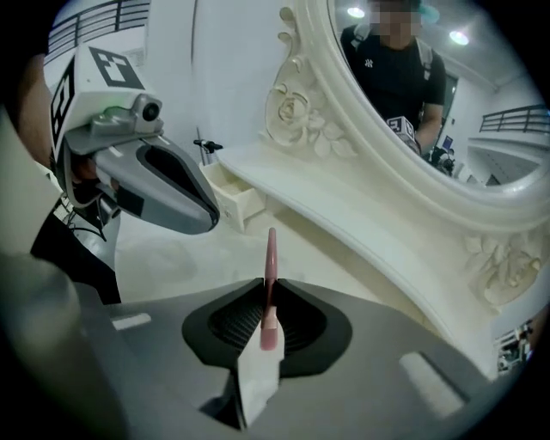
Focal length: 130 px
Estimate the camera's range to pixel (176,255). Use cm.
about 19.7 cm

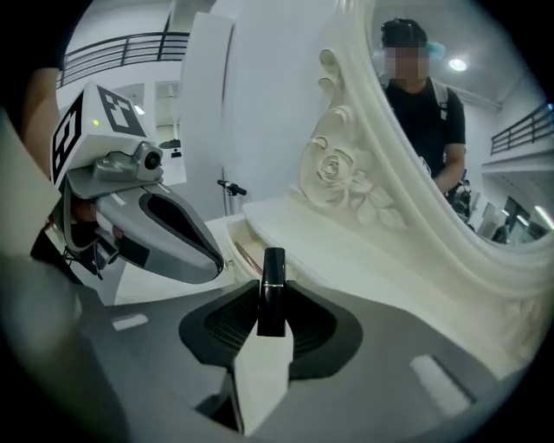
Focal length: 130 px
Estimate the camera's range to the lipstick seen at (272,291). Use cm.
about 10.2 cm

